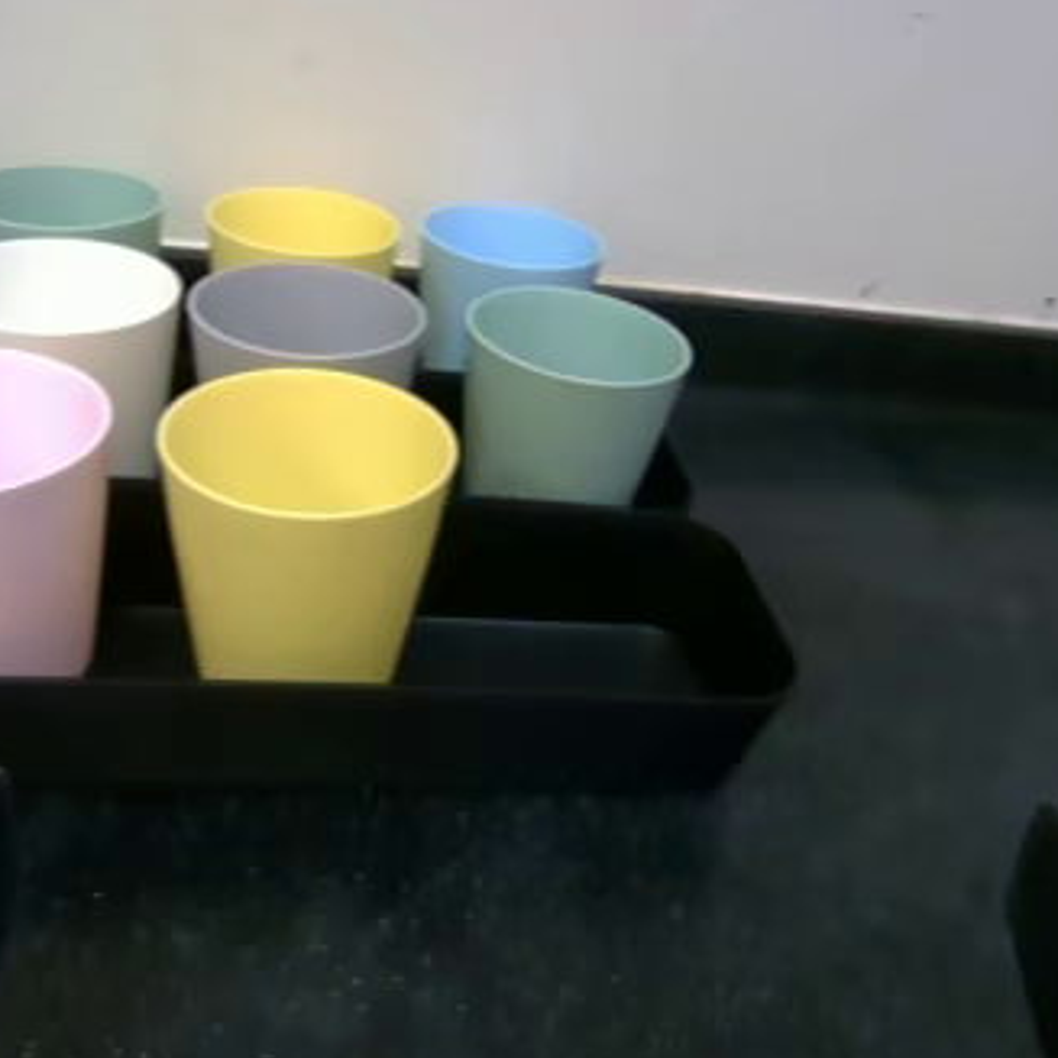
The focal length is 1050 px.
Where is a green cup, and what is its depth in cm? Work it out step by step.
Pixel: (541, 406)
Endpoints: (468, 392), (675, 399)
Span in the image = √((675 − 468)² + (399 − 392)²) = 207 px
Physical span ≈ 7.0 cm
Distance from the camera = focal length × physical span ÷ span in the image = 1050 × 7.0 ÷ 207 = 35.5 cm
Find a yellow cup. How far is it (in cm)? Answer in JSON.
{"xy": [305, 451], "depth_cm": 31.1}
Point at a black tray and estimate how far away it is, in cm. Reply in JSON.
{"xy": [635, 635], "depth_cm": 36.4}
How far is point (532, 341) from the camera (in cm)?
40.1
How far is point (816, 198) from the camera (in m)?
0.50
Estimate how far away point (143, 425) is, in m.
0.35
